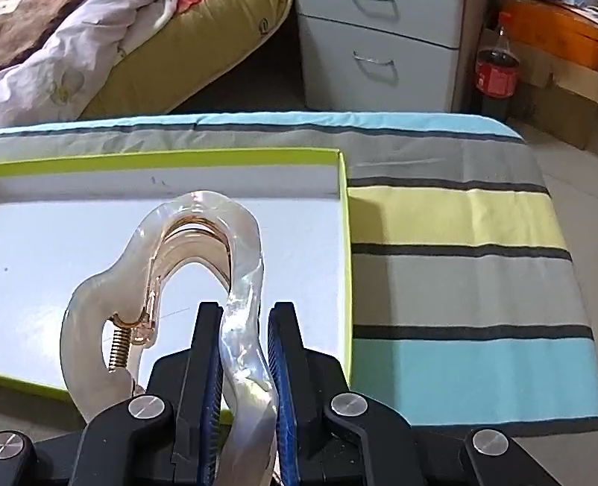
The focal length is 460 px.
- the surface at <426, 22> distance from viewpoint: 31.8 in.
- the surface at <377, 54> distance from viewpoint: 36.5 in.
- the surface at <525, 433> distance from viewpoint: 7.2 in.
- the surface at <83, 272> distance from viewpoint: 9.8 in.
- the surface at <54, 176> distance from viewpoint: 11.0 in.
